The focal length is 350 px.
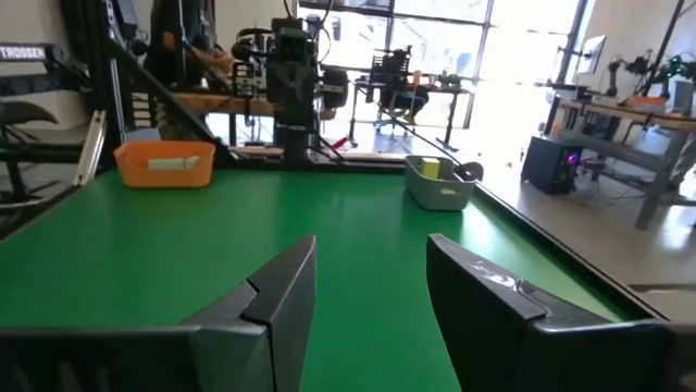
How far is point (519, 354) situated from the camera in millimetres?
61

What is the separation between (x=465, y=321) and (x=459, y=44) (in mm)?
3803

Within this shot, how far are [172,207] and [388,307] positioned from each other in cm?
31.6

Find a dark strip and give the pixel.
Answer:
[23,51]

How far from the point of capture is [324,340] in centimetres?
29.7

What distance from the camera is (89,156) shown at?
57.7 cm

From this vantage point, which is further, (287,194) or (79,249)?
(287,194)

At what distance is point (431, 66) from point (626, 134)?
172.5cm

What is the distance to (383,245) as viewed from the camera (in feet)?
1.448

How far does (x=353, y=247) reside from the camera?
0.428m

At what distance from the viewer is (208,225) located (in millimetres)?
435

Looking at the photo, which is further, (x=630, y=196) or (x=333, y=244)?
(x=630, y=196)

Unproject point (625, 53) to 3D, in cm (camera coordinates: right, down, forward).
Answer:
(221.7, -107.9, 271.5)

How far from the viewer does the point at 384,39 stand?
3.217 metres

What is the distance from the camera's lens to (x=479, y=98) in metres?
3.612

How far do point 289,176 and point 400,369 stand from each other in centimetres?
41.1

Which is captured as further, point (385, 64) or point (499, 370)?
point (385, 64)

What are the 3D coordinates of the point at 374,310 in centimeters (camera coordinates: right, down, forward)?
(3.0, 11.3, 33.4)
